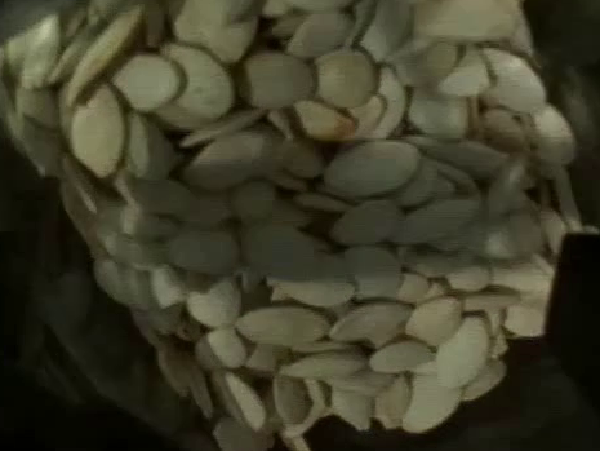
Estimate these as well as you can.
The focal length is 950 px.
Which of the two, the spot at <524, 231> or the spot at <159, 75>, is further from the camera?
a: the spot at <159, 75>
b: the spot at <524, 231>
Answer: b
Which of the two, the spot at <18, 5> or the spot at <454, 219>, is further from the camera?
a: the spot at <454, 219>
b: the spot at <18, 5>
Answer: a
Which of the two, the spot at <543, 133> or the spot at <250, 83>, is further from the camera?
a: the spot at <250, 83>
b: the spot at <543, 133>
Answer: b
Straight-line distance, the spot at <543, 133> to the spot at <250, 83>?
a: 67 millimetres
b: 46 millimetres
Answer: a
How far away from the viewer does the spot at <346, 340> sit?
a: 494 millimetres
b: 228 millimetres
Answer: b
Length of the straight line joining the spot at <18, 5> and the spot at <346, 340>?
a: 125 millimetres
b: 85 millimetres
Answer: a
